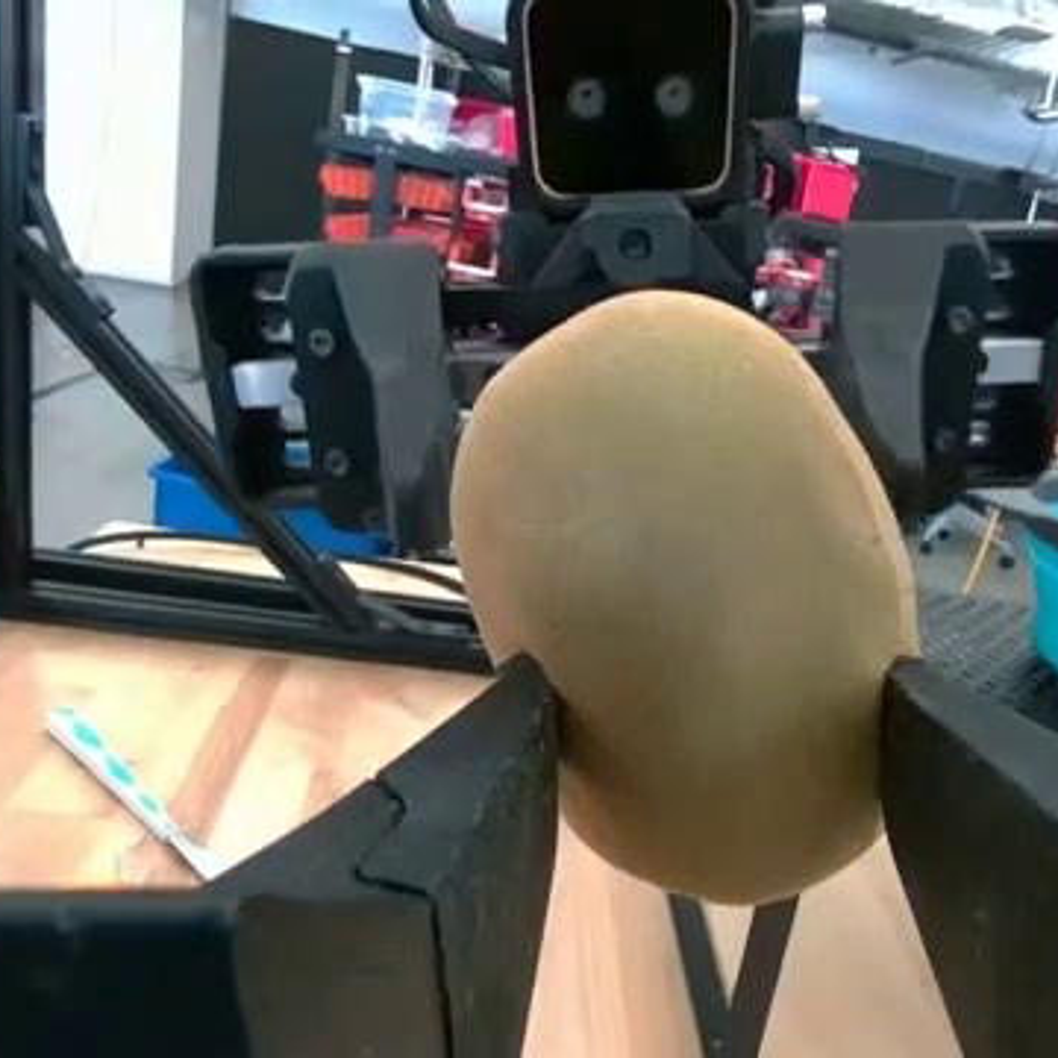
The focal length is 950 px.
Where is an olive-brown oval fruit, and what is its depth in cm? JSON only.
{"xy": [680, 589], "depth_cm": 9.6}
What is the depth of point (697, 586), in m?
0.096
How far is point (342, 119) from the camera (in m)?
2.346
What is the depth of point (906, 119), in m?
4.556
